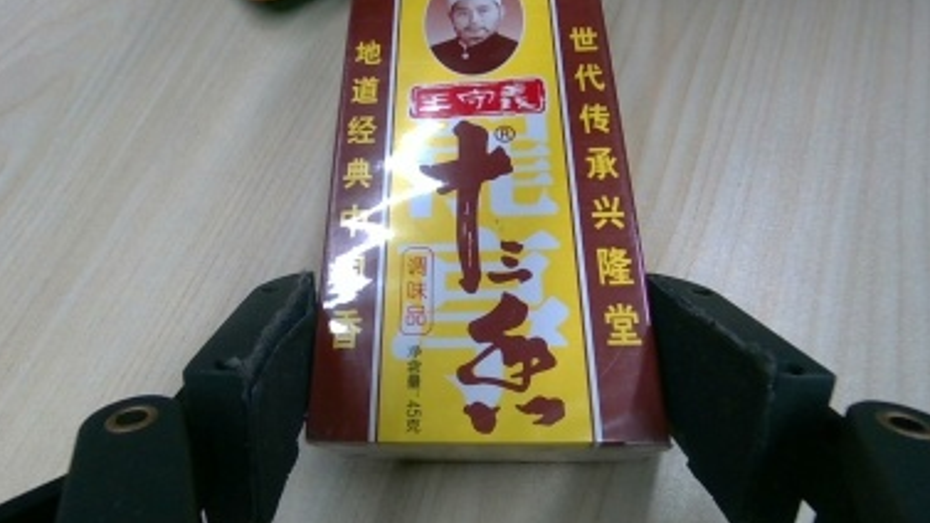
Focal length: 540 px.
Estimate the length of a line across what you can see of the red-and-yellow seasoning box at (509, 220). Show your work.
True size ≈ 5.5 cm
Opposite edges: (329, 220), (635, 220)
Size in pixels = 635 - 329 = 306 px
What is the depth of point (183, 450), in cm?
5.7
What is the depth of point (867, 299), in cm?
11.2
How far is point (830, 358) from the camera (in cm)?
10.8
